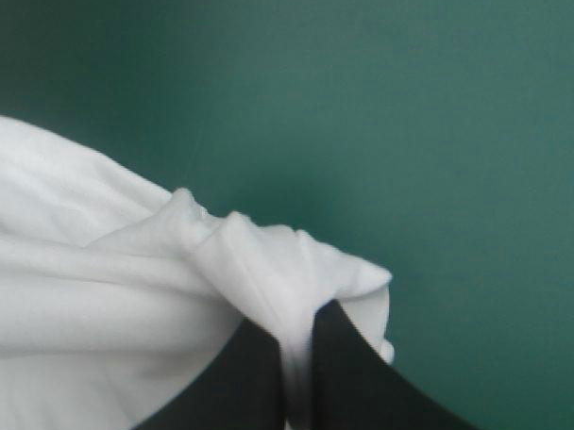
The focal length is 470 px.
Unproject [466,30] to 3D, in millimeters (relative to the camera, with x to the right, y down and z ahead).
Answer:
(77, -80, 199)

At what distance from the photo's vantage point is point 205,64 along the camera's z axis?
0.201m

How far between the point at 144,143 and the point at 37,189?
0.150 ft

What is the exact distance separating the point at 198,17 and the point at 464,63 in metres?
0.117

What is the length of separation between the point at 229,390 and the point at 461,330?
0.155 meters

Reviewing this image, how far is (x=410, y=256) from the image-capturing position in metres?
0.202

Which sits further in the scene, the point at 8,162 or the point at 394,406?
the point at 8,162

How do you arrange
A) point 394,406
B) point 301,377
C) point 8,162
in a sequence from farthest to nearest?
point 8,162, point 301,377, point 394,406

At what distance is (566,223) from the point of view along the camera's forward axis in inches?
7.89

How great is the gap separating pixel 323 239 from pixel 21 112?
143mm

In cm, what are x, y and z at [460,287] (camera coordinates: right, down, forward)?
(7.4, 3.1, 20.2)

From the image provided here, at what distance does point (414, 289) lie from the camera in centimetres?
20.3

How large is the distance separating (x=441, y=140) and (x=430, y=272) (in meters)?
0.057

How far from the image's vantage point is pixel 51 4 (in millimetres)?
201

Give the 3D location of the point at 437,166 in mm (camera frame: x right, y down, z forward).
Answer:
(65, -21, 201)

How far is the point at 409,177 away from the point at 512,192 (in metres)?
0.044

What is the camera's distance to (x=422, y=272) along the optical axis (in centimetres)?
20.2

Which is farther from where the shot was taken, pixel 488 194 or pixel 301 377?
pixel 488 194

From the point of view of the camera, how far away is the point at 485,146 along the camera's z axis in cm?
20.0

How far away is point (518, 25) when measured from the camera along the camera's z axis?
19.9 centimetres

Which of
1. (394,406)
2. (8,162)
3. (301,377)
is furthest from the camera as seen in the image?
(8,162)

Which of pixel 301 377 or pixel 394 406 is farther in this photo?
pixel 301 377

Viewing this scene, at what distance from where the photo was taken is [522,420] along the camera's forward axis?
7.99 inches
